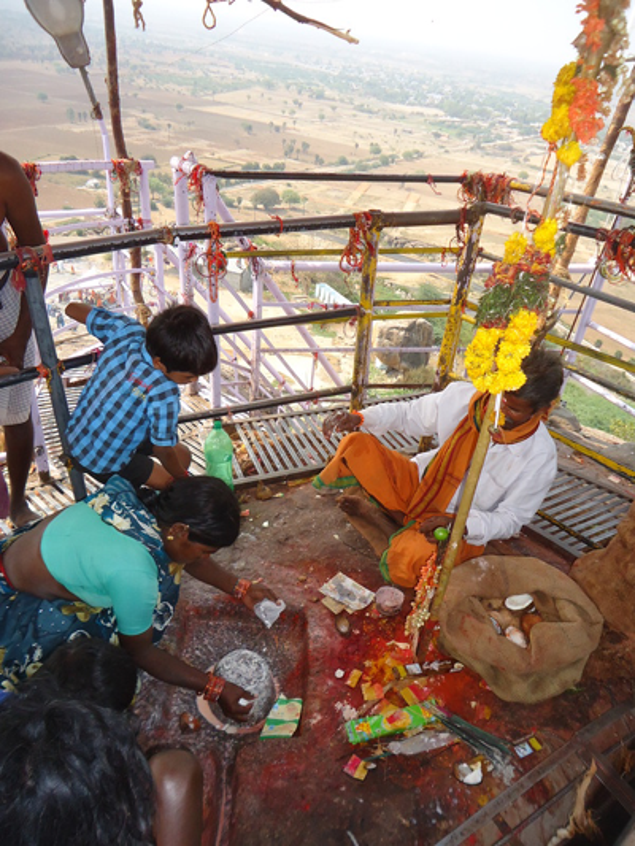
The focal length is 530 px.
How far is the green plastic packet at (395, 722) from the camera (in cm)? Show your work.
Edge pixels: (346, 734), (433, 714)
Actual size ~ 31.0 cm
Apparent size = sqrt((433 - 346)**2 + (734 - 714)**2) = 89 px
Distance from the camera = focal length * actual size / apparent size = 530 * 31.0 / 89 = 184.6 cm
